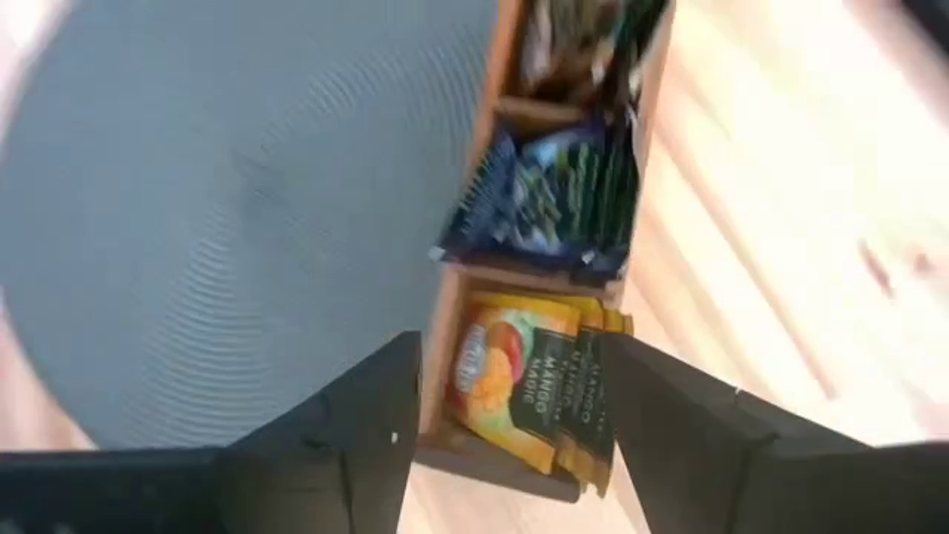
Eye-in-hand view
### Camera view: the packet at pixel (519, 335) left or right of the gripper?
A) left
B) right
B

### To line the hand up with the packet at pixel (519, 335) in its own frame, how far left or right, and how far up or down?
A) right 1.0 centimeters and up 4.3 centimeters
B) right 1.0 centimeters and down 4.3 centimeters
B

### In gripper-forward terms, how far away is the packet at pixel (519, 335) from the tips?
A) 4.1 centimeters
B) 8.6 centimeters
B

